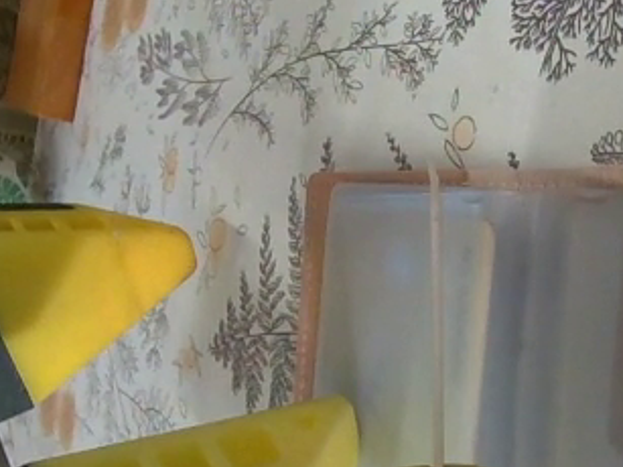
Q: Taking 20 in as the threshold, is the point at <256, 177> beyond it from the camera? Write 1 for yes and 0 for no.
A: 0
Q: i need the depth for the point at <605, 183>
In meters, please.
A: That's 0.128 m.
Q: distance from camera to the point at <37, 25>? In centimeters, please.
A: Roughly 48.9 cm from the viewpoint.
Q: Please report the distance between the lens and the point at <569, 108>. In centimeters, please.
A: Its depth is about 13.7 cm.
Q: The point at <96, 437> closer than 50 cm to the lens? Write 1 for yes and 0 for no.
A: 1
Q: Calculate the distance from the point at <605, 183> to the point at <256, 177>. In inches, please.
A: Approximately 5.4 in.
